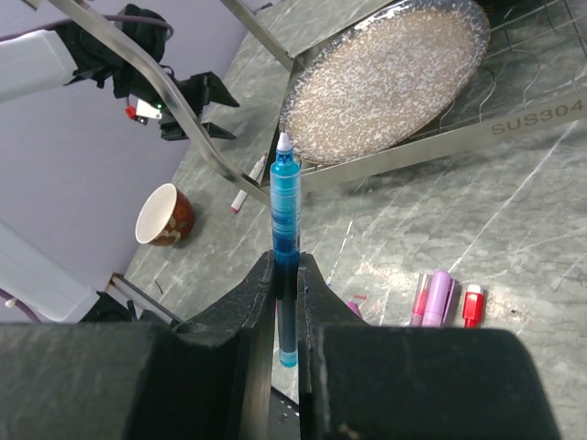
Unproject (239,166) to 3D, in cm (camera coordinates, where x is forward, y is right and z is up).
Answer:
(64.2, -10.8, 9.2)

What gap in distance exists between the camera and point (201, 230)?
63.6 centimetres

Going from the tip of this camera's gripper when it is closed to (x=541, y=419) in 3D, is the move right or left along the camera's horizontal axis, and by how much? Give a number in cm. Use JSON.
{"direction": "right", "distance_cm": 2.6}

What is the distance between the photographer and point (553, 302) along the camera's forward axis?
0.924 ft

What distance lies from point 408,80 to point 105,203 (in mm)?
630

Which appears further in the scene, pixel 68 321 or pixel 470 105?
pixel 68 321

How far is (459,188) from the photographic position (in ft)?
1.213

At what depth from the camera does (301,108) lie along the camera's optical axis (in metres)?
0.518

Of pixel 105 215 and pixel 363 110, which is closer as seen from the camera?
pixel 363 110

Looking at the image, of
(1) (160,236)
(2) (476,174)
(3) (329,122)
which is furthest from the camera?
(1) (160,236)

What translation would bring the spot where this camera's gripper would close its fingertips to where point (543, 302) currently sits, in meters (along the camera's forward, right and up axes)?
(0.136, 0.200, -0.049)

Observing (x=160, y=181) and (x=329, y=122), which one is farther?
(x=160, y=181)

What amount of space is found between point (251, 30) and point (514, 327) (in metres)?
0.500

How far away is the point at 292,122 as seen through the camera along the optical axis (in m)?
0.506

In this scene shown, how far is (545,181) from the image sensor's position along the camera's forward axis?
0.322m

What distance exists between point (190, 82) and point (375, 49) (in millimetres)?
300

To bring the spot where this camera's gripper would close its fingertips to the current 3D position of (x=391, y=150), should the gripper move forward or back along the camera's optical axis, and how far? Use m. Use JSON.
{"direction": "forward", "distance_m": 0.205}

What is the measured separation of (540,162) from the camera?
330 millimetres

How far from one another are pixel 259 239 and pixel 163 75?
0.834 feet

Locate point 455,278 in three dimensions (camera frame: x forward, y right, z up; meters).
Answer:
(0.335, 0.145, -0.056)

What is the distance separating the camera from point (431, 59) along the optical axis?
408mm

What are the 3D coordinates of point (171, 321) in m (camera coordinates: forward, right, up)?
(0.573, -0.207, -0.165)

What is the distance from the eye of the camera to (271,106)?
658 millimetres

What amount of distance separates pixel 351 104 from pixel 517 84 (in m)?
0.182

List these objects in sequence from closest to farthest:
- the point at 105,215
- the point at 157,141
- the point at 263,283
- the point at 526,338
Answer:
the point at 263,283 < the point at 526,338 < the point at 105,215 < the point at 157,141

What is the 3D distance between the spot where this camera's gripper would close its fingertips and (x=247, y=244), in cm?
40.2

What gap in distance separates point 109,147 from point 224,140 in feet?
0.774
